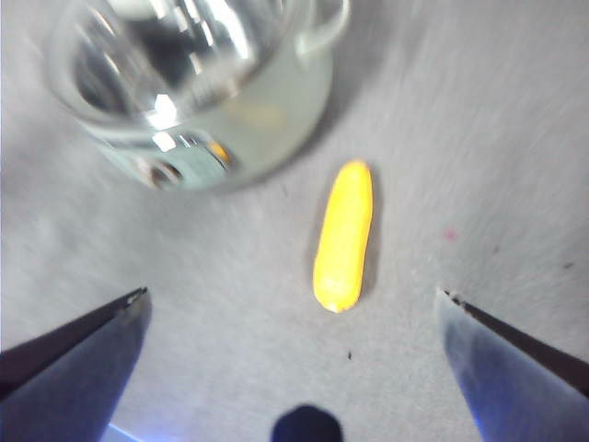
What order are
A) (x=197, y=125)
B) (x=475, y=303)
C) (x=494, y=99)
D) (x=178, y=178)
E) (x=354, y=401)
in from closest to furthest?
(x=354, y=401), (x=197, y=125), (x=475, y=303), (x=178, y=178), (x=494, y=99)

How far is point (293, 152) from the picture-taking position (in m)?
0.426

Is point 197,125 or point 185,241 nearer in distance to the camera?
point 197,125

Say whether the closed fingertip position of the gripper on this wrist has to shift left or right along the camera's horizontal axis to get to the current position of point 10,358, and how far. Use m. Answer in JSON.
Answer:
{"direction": "left", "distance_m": 0.046}

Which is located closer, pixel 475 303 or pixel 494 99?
pixel 475 303

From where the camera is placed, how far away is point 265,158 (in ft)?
1.239

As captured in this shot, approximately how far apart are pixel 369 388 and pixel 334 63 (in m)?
0.428

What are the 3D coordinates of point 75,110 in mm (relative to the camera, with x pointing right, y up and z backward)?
(-187, 90, -345)

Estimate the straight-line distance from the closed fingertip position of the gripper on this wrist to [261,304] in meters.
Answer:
0.253

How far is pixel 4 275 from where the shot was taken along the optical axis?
0.459 meters

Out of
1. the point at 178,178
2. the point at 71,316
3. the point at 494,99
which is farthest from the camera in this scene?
the point at 71,316

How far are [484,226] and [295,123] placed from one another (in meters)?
0.186

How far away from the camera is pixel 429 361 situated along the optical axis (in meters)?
0.330

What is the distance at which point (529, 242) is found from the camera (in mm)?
340

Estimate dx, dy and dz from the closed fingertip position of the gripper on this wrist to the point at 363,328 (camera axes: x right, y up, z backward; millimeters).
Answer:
(52, -66, -218)

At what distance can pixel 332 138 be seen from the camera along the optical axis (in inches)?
16.53

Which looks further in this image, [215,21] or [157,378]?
[215,21]

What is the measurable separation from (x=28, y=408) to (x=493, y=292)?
1.120ft

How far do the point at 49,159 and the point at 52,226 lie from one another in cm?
9.3

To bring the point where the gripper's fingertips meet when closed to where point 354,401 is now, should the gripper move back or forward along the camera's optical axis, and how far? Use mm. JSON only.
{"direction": "back", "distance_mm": 56}

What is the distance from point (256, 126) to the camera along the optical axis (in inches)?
13.31

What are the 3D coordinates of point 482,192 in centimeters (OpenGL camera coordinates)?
(15.8, 2.3, -36.3)

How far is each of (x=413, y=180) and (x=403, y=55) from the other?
0.467ft

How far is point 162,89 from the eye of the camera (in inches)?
18.07

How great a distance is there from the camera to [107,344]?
0.083m

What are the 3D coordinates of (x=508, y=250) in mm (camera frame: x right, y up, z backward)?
(170, -26, -342)

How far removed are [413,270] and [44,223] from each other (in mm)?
405
